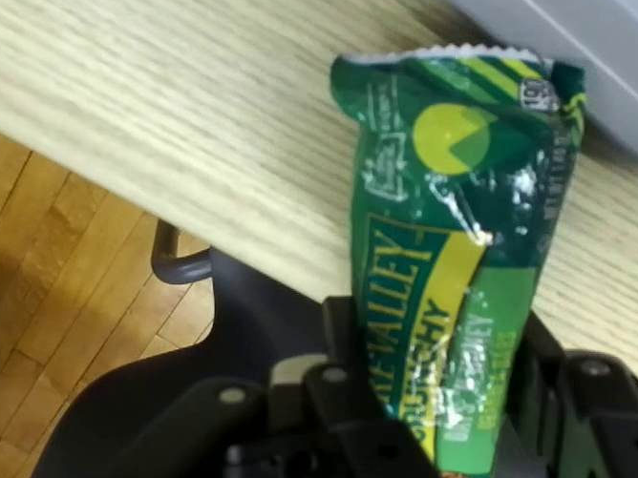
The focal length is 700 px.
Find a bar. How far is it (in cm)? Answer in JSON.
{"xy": [444, 207], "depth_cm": 13.1}
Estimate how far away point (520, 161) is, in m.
0.13
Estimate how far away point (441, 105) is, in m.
0.13
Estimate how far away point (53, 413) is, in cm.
121.9
